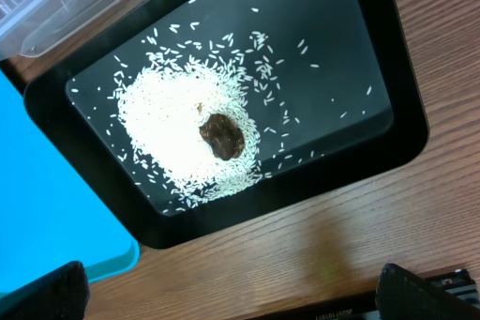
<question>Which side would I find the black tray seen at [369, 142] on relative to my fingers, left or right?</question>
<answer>right</answer>
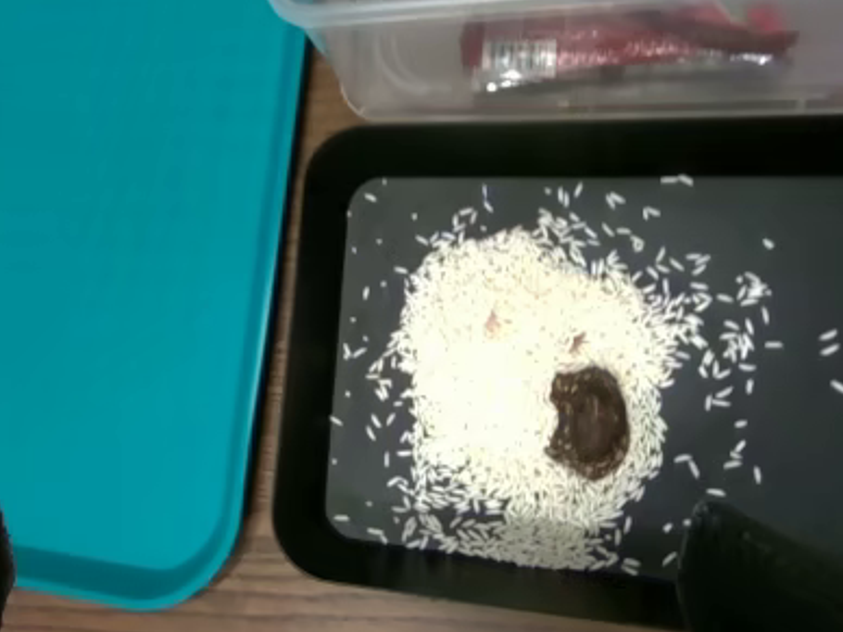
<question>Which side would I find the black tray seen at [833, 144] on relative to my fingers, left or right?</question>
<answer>right</answer>
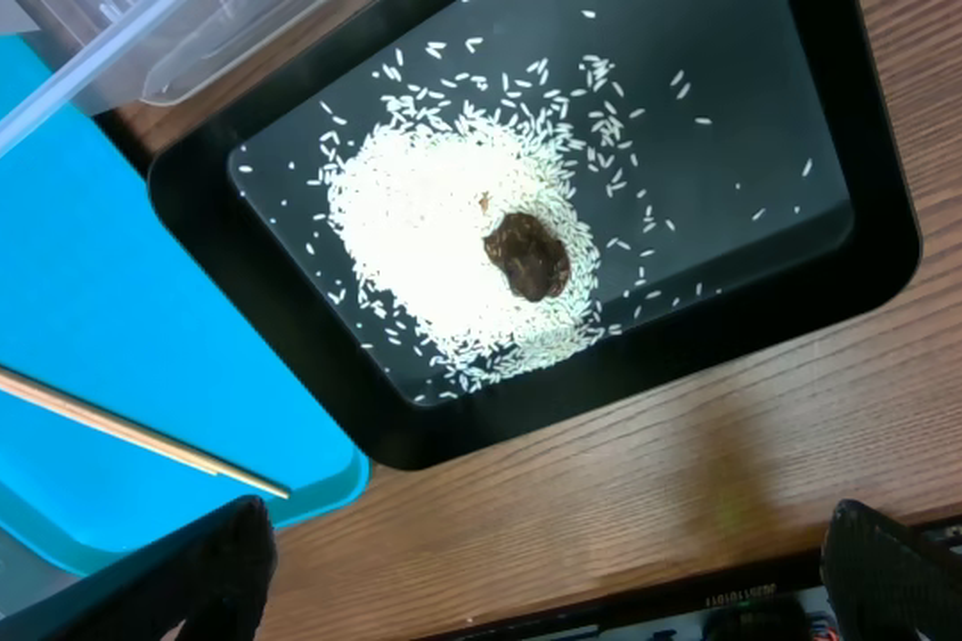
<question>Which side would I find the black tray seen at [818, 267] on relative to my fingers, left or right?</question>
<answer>right</answer>
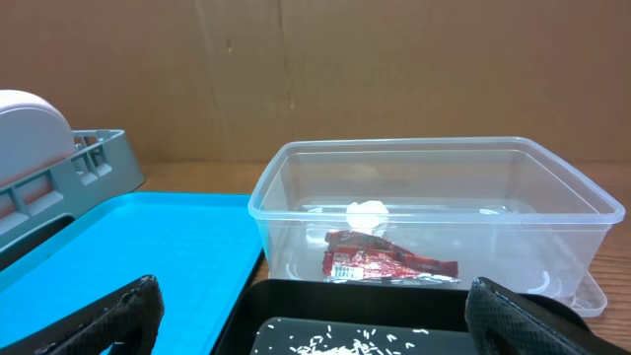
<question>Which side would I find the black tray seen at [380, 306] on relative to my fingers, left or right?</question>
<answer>right</answer>
